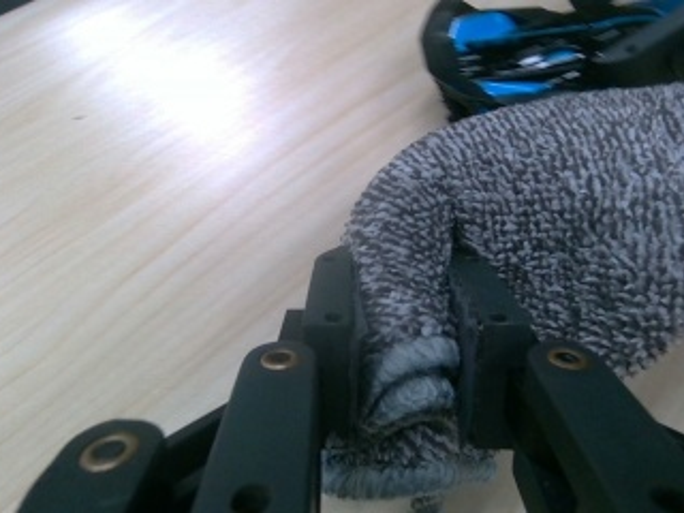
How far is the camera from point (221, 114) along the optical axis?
0.216m

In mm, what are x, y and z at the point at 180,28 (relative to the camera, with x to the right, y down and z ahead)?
(-90, -127, 260)

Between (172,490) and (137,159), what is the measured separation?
0.174m

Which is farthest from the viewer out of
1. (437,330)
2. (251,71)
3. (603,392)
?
(251,71)

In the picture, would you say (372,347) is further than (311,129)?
No

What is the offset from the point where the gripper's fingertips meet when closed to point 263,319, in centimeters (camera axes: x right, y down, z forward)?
(-3.8, 1.3, 4.2)

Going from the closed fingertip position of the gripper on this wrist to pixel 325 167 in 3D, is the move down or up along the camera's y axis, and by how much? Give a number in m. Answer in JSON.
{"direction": "up", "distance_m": 0.044}

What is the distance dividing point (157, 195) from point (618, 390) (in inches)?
6.97

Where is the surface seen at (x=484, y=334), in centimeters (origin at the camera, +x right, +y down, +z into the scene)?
(2.3, 1.3, 7.5)

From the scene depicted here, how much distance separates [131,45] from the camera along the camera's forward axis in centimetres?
25.4

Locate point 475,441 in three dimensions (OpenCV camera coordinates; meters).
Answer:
(0.023, 0.032, 0.080)

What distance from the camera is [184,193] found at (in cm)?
19.1

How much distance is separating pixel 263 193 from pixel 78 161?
3.55 inches

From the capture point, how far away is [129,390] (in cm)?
14.7

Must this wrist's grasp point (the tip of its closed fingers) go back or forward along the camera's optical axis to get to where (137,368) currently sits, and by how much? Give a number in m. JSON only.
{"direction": "forward", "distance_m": 0.038}

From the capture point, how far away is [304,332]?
0.076m

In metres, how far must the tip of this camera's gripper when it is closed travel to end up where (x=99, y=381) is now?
0.102

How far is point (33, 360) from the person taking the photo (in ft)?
0.513

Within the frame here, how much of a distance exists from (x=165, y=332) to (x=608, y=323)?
0.429 feet

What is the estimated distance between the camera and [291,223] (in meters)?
0.177

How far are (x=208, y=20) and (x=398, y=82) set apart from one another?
123 mm

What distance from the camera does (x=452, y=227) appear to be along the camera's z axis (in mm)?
101

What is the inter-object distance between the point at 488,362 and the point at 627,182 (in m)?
0.052

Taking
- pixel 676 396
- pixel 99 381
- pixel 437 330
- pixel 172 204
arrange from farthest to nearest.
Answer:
pixel 172 204, pixel 99 381, pixel 676 396, pixel 437 330

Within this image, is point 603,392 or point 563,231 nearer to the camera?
point 603,392

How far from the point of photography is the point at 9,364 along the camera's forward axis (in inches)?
6.16

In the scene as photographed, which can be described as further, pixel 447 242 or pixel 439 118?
pixel 439 118
